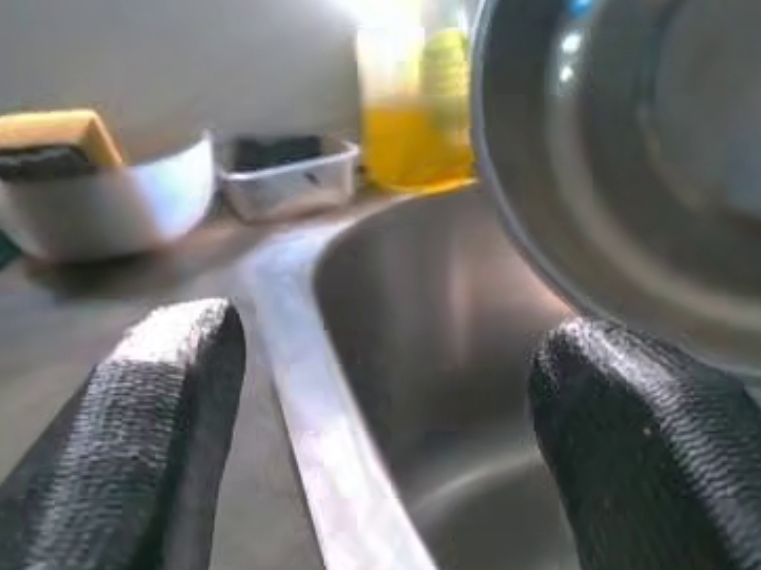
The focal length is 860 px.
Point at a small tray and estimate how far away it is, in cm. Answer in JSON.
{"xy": [293, 169], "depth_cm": 53.3}
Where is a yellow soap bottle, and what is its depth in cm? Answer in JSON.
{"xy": [419, 83], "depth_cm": 54.9}
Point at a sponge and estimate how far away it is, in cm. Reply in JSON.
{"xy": [57, 133], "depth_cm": 46.4}
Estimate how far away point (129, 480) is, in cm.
6.4
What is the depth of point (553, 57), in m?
0.26
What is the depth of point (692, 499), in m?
0.07
